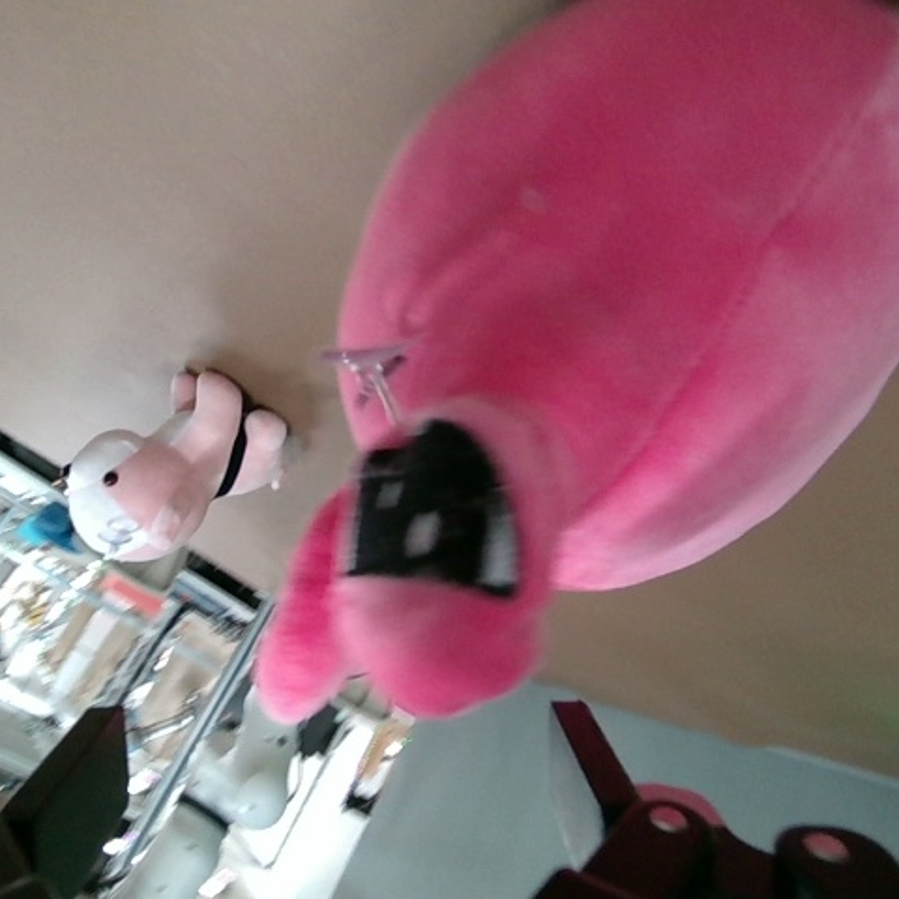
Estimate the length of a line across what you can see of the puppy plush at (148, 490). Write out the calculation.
Physical size ≈ 18.0 cm
Endpoints: (85, 539), (260, 406)
Size in pixels = √((260 − 85)² + (539 − 406)²) = 220 px
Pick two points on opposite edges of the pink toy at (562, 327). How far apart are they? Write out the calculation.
Physical size ≈ 13.2 cm
Endpoints: (425, 121), (712, 551)
Size in pixels = √((712 − 425)² + (551 − 121)²) = 517 px
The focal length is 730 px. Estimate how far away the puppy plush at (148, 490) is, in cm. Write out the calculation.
Depth = focal length × physical size ÷ size in pixels = 730 × 18.0 ÷ 220 = 59.7 cm
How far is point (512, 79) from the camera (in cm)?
17.1
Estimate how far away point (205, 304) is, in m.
0.512
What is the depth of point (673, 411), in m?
0.148
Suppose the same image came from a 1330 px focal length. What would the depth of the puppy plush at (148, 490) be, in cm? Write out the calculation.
Depth = focal length × physical size ÷ size in pixels = 1330 × 18.0 ÷ 220 = 108.8 cm
